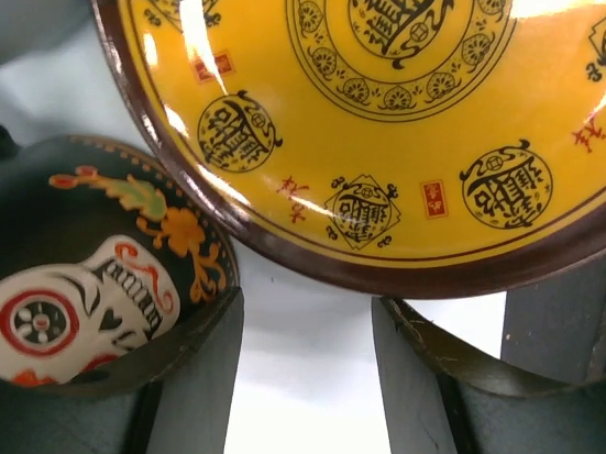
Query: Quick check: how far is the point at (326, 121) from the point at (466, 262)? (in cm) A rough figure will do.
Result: approx 5 cm
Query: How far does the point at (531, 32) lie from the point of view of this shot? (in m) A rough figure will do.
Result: 0.10 m, roughly.
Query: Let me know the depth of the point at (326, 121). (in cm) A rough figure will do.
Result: It's 12 cm away.
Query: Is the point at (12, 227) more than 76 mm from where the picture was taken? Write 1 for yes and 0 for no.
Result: 1
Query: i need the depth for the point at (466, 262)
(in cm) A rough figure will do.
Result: Roughly 11 cm.
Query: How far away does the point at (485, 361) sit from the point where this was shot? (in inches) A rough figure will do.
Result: 3 in from the camera.
